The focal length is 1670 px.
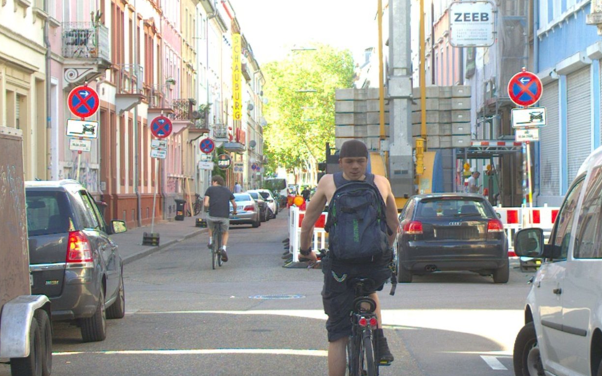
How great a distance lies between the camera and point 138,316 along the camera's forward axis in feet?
63.1

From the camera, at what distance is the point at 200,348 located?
50.6 feet

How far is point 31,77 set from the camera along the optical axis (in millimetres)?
35805

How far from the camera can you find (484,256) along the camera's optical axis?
2580cm

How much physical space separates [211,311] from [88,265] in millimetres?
3995

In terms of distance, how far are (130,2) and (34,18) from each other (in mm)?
17749

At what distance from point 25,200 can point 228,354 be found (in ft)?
8.72

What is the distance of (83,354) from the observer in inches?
601

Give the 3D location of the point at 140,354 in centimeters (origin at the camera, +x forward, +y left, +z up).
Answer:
(1524, 146, -151)

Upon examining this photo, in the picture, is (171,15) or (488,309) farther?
(171,15)

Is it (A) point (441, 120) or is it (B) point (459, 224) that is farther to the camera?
(A) point (441, 120)

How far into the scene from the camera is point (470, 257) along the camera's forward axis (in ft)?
84.7

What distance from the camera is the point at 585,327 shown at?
9.77m

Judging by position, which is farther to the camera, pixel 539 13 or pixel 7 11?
pixel 539 13

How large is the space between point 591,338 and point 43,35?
29.3 meters

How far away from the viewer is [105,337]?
54.3 ft

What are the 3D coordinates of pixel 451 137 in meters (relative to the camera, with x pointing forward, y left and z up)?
(39.27, -3.53, 1.18)

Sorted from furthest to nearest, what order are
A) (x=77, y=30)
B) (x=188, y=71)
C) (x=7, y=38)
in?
(x=188, y=71), (x=77, y=30), (x=7, y=38)

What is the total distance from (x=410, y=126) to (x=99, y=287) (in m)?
21.9

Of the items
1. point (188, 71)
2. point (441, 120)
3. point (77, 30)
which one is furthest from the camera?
point (188, 71)

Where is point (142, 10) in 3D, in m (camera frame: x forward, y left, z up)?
(57.71, 5.46, 6.07)

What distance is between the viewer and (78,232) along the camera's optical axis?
1595cm

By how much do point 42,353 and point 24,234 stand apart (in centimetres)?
124
